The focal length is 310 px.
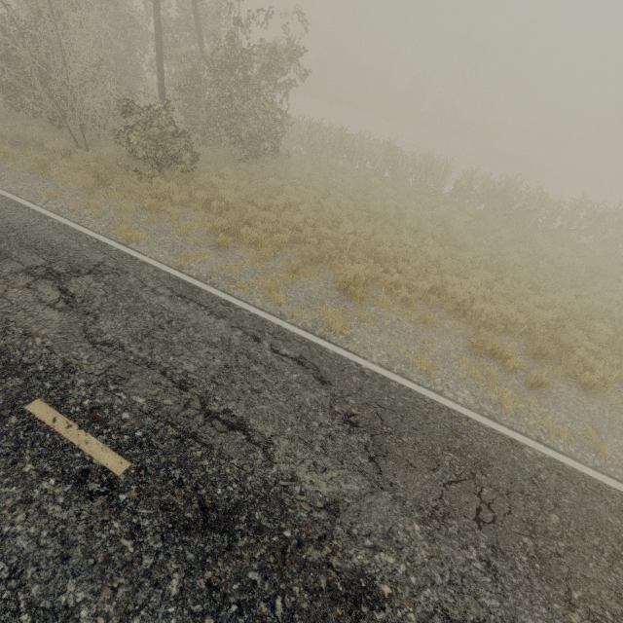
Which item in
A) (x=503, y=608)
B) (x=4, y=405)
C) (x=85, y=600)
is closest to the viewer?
(x=85, y=600)

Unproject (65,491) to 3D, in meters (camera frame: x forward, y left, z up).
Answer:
(3.59, 2.84, -2.07)

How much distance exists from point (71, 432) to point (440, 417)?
554 centimetres

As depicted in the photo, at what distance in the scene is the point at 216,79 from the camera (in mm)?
11758

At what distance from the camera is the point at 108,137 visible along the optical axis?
14.1 m

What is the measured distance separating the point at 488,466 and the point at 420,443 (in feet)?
3.50

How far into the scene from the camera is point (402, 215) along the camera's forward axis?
1305 cm

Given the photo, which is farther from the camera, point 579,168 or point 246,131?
point 579,168

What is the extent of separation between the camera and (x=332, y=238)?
1002 centimetres

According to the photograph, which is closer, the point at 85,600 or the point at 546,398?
the point at 85,600

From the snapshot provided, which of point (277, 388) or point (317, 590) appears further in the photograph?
point (277, 388)

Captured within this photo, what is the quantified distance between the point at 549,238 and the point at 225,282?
1461 cm

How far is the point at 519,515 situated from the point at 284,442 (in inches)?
133

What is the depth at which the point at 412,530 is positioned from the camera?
3.90 m

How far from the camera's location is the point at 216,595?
10.3 ft

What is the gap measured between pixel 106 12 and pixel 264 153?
9615 mm

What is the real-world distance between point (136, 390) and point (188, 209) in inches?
292

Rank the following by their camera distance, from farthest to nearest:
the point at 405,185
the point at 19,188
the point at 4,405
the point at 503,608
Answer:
the point at 405,185 → the point at 19,188 → the point at 4,405 → the point at 503,608

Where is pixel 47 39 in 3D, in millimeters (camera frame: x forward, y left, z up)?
(11961, 10148, 10447)

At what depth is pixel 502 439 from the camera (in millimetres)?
5270

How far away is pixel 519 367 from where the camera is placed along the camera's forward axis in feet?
22.1
